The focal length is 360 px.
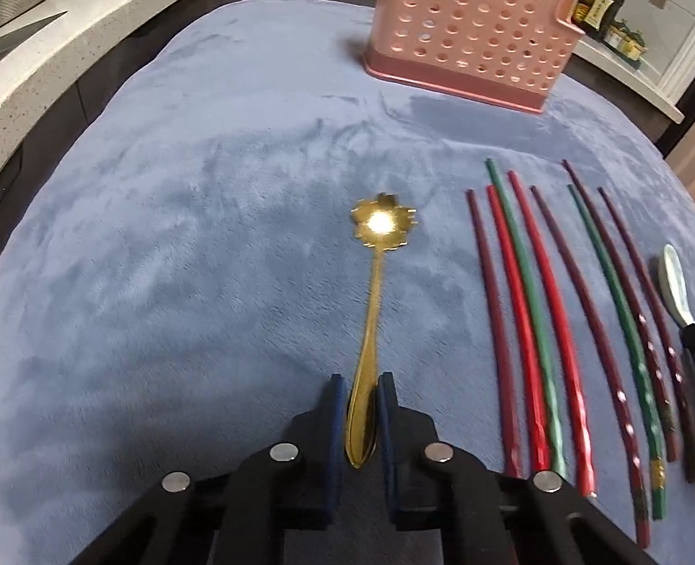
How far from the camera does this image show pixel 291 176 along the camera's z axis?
177mm

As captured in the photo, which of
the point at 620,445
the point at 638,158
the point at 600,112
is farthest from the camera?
the point at 600,112

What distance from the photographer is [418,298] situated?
15.2cm

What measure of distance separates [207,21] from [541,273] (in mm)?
434

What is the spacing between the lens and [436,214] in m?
0.181

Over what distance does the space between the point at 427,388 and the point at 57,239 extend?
0.620 ft

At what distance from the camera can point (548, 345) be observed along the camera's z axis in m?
0.150

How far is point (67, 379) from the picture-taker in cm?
10.3

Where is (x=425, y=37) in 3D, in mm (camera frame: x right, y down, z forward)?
(61, -199, 232)

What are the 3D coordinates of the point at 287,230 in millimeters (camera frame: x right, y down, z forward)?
(-27, -24, 158)

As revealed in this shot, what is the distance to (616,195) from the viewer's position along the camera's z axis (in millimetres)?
236

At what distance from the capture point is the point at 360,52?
11.37 inches

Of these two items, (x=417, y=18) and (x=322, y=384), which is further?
(x=417, y=18)

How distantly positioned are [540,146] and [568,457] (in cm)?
23.8

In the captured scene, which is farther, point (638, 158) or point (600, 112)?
point (600, 112)

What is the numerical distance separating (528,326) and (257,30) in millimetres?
364

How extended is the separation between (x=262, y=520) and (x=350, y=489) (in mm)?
61

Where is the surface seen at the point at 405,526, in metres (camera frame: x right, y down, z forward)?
(0.012, 0.054, 0.064)

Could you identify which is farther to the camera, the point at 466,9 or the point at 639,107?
the point at 639,107

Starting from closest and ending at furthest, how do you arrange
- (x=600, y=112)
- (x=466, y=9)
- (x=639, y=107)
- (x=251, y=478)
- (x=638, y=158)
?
1. (x=251, y=478)
2. (x=466, y=9)
3. (x=638, y=158)
4. (x=600, y=112)
5. (x=639, y=107)

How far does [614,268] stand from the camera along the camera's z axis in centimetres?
19.1

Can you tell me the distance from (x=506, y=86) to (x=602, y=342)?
0.785ft

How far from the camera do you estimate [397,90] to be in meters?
0.252
